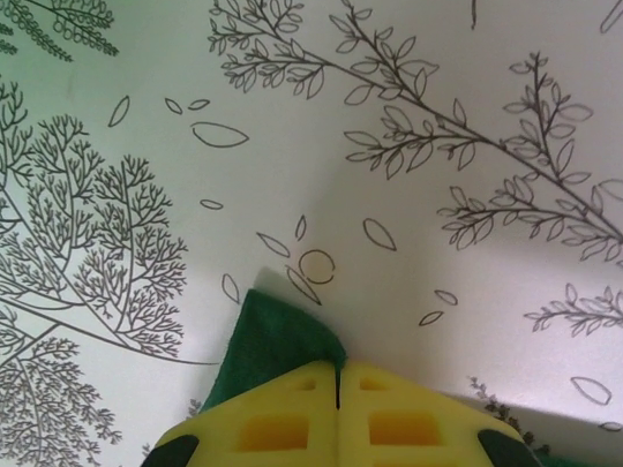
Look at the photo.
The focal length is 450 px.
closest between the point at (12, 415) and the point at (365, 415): point at (365, 415)
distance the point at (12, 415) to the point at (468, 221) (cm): 12.6
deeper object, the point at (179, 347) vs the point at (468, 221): point at (179, 347)
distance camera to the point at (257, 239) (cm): 9.1
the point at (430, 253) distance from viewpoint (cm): 8.4
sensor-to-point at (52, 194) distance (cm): 9.8
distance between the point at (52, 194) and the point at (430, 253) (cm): 8.1
